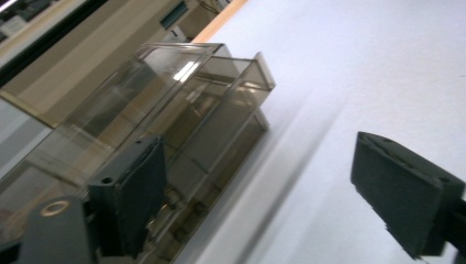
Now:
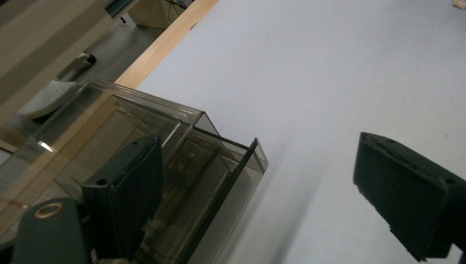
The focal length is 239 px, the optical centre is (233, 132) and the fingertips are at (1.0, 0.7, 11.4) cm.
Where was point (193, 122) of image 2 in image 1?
[212, 53]
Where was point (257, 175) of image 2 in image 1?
[261, 94]
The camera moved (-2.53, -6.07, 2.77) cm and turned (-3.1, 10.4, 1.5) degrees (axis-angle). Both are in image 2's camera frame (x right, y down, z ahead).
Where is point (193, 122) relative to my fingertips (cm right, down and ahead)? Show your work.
Same point in image 1: (212, 53)
Lens distortion: small
With the camera's turn undone = (212, 53) rotated by (3.1, -10.4, -1.5) degrees = (164, 37)
Disparity in y = 37 − 122 = -85 px
Pixels from centre = 37 − 132 = -95 px
Depth = (focal length × move down − pixels from centre × move ahead) ÷ disparity = (239 × (-6.07) − (-95) × 2.77) ÷ (-85) = (-1450.73 − (-263.15)) ÷ (-85) = -1187.58 ÷ (-85) = 14.0 cm
Right of the camera = (x − centre x) × depth ÷ focal length = (193 − 233) × 14.0 ÷ 239 = -2.3 cm
Down from the camera = (y − centre y) × depth ÷ focal length = (122 − 132) × 14.0 ÷ 239 = -0.6 cm
From the fingertips = (right, down, depth) − fingertips = (-2.3, -0.6, 14.0) − (1.0, 0.7, 11.4) = (-3.3, -1.3, 2.6) cm
If I closed now, would that point be between the fingertips? no
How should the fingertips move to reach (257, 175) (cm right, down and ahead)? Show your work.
Same point in image 1: (261, 94)
Lens distortion: small
With the camera's turn undone = (261, 94) rotated by (3.1, -10.4, -1.5) degrees = (216, 81)
Disparity in y = 81 − 175 = -94 px
Pixels from centre = 81 − 132 = -51 px
Depth = (focal length × move down − pixels from centre × move ahead) ÷ disparity = (239 × (-6.07) − (-51) × 2.77) ÷ (-94) = (-1450.73 − (-141.27)) ÷ (-94) = -1309.46 ÷ (-94) = 13.9 cm
Right of the camera = (x − centre x) × depth ÷ focal length = (257 − 233) × 13.9 ÷ 239 = 1.4 cm
Down from the camera = (y − centre y) × depth ÷ focal length = (175 − 132) × 13.9 ÷ 239 = 2.5 cm
From the fingertips = (right, down, depth) − fingertips = (1.4, 2.5, 13.9) − (1.0, 0.7, 11.4) = (0.4, 1.8, 2.5) cm
If I closed now, would that point be between the fingertips? no
